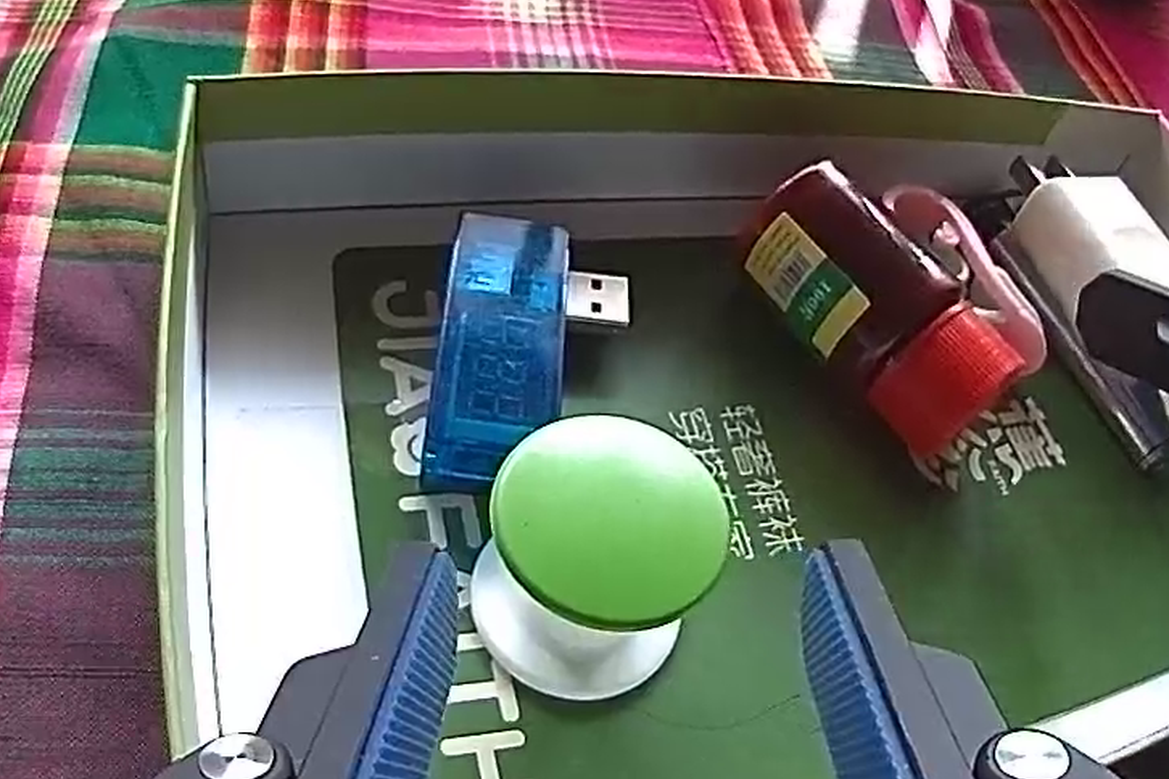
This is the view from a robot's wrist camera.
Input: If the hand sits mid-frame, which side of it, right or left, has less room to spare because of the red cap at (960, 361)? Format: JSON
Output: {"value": "right"}
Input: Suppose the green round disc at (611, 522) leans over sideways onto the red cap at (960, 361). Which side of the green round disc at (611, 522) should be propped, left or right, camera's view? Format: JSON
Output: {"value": "right"}
